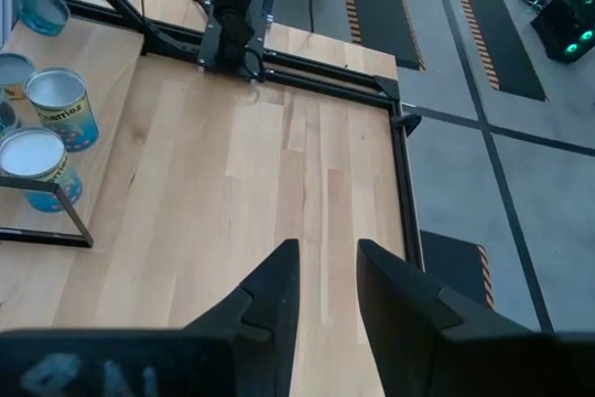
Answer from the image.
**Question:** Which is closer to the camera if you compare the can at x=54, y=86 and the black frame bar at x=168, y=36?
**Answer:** The can.

